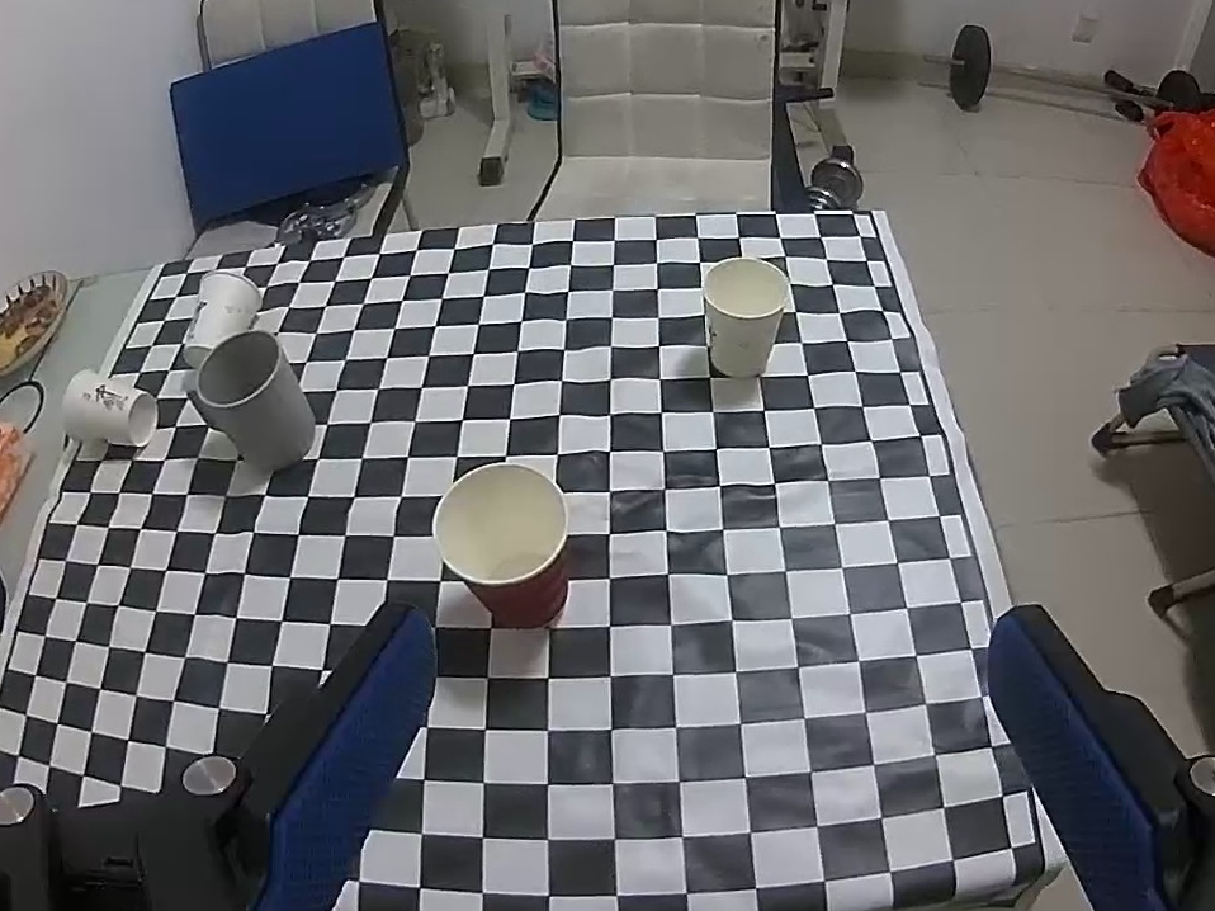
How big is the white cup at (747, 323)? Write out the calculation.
Physical span ≈ 10.7 cm
Edge pixels: (747, 258), (747, 377)
Span in pixels = 377 - 258 = 119 px
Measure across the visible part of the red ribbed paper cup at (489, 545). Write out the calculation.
Physical span ≈ 8.6 cm
Edge pixels: (438, 547), (566, 543)
Span in pixels = √((566 - 438)² + (547 - 543)²) = 128 px
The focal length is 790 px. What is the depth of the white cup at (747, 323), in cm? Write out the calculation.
Depth = focal length · physical span / span in pixels = 790 · 10.7 / 119 = 71.0 cm
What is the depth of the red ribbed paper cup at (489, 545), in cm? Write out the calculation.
Depth = focal length · physical span / span in pixels = 790 · 8.6 / 128 = 53.1 cm
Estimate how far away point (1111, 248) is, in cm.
207.0
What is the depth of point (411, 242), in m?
0.83
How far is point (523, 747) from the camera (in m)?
0.50
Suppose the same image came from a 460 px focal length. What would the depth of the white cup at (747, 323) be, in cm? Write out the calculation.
Depth = focal length · physical span / span in pixels = 460 · 10.7 / 119 = 41.4 cm
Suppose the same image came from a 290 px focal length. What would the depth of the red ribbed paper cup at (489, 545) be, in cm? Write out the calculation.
Depth = focal length · physical span / span in pixels = 290 · 8.6 / 128 = 19.5 cm
